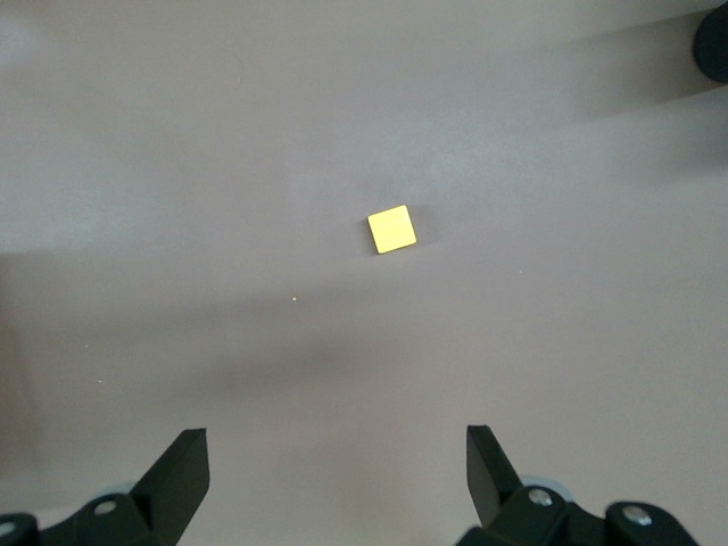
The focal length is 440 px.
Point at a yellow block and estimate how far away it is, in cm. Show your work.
Location: (393, 230)
Endpoints: (386, 211), (398, 248)
Size in the image = √((398 − 386)² + (248 − 211)²) = 39 px
Real size ≈ 4.9 cm
Distance = focal length × real size / size in the image = 440 × 4.9 / 39 = 55.3 cm
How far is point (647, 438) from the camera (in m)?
0.619
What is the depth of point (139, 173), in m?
0.594
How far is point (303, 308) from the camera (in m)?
0.612
